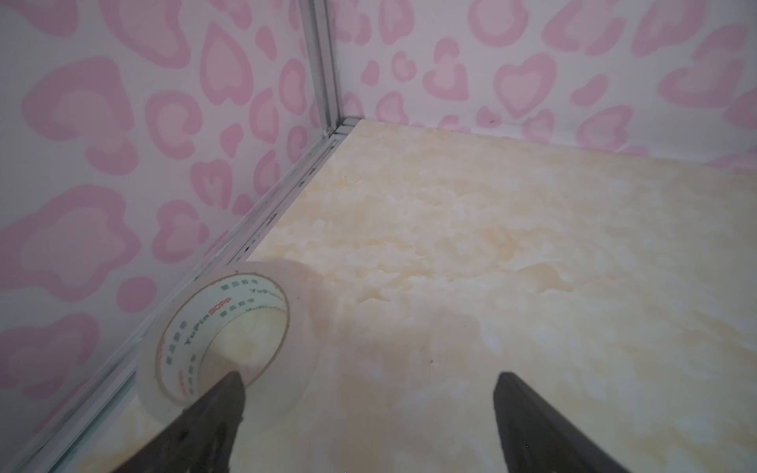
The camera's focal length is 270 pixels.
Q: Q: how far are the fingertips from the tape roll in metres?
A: The tape roll is 0.140 m away.
